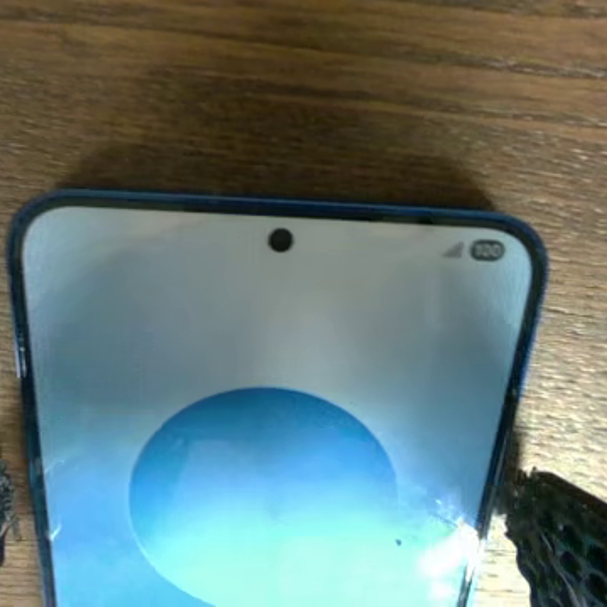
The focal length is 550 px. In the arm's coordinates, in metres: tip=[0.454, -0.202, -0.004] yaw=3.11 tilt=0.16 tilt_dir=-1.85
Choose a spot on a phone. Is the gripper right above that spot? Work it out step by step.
Phone: pixel (272, 344)
Where the gripper would land: (265, 498)
Error right in the image ≈ 0.000 m
Error up in the image ≈ 0.030 m
Image right, in the arm's axes = (cos(yaw), sin(yaw)) = (cos(3.11), sin(3.11)) = (-1.000, 0.032)
Image up, in the arm's axes = (-sin(yaw), cos(yaw)) = (-0.032, -1.000)
Move = error right × image right + error up × image up = 0.000 × (-1.000, 0.032) + 0.030 × (-0.032, -1.000) = (-0.001, -0.030) m
Target = tip + move = (0.454, -0.202) + (-0.001, -0.030) = (0.453, -0.232) m
Distance to move = √((-0.001)² + (-0.030)²) = 0.030 m
Lined up (within 0.02 m)? 0.030 ≥ 0.02, so no
